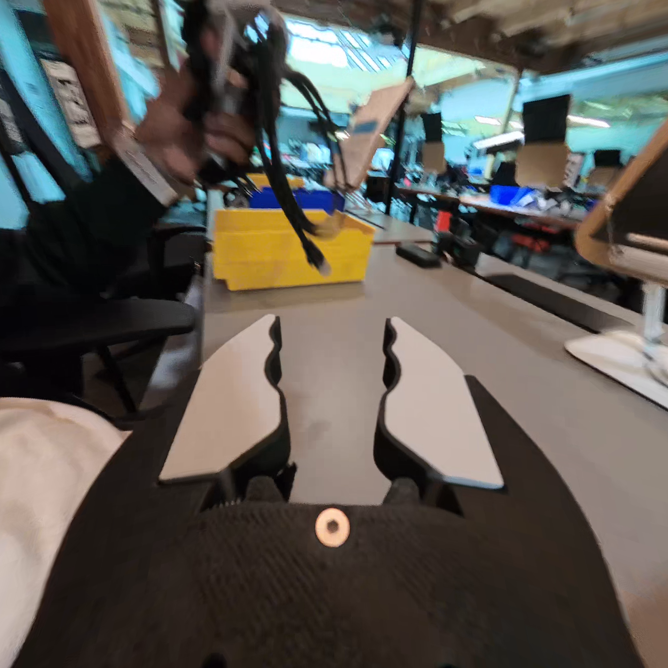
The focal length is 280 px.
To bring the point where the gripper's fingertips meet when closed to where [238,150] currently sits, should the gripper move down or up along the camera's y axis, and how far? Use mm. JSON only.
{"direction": "up", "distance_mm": 181}

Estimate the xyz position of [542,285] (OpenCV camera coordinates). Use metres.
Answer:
(0.465, -0.108, 0.626)

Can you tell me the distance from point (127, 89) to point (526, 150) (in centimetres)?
602.1

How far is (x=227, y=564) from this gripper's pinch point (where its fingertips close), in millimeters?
111

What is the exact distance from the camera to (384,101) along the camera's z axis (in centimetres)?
115.9

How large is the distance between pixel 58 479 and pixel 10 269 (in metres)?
0.29

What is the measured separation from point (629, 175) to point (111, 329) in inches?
25.51

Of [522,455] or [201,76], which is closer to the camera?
[522,455]

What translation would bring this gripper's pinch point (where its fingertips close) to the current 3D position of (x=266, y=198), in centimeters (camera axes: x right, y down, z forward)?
(-19.9, -39.2, 68.0)

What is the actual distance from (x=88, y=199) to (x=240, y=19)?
0.781 ft

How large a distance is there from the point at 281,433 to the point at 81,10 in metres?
2.00

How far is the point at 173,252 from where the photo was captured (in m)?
1.05

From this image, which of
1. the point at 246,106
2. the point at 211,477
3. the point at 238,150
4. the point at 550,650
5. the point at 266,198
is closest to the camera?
the point at 550,650

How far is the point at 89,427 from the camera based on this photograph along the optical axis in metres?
0.23

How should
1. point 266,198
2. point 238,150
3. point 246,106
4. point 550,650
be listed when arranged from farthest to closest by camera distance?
1. point 266,198
2. point 238,150
3. point 246,106
4. point 550,650

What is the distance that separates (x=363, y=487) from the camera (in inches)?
8.48

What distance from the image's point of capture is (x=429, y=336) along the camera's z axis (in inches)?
16.17

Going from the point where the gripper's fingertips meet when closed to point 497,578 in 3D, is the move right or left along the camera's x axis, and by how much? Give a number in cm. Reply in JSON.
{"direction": "right", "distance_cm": 2.7}

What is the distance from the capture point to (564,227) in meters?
1.54

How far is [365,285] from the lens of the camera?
1.843 ft

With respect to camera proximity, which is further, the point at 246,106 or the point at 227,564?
the point at 246,106

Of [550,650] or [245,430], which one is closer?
[550,650]

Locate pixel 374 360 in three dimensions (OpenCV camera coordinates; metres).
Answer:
(0.052, 0.034, 0.354)

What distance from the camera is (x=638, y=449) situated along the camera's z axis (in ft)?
0.86

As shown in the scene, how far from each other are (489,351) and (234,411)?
39.4cm

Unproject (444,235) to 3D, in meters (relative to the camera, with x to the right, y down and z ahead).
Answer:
(0.296, -0.265, 0.754)

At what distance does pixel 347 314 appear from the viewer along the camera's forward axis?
17.89 inches
